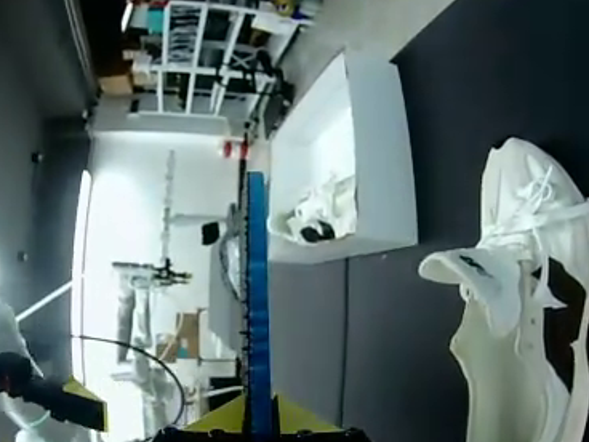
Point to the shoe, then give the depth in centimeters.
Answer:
(525, 316), 17.5 centimeters

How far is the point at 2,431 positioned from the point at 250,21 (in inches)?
226.30

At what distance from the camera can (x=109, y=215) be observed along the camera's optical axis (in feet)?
14.453

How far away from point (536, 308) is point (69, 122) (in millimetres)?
5695

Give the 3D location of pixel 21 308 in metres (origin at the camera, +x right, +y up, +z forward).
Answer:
(-3.695, -1.031, 3.397)

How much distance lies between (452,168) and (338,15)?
2738 millimetres

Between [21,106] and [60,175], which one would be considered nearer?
[21,106]

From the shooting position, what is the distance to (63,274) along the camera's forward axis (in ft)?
12.766

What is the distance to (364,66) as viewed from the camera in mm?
466

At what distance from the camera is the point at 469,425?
0.205 metres

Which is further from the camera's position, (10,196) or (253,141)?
(253,141)

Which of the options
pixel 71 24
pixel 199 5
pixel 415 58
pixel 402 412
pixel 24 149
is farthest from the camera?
pixel 24 149

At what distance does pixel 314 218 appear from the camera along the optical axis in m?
0.573

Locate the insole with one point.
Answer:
[255,284]

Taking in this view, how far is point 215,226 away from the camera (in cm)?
333.2

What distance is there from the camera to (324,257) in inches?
25.36

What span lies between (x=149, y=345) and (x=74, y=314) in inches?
101.15

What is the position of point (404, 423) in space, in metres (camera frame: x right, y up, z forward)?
(0.162, -0.275, 0.396)

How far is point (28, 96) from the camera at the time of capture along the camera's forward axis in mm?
3217
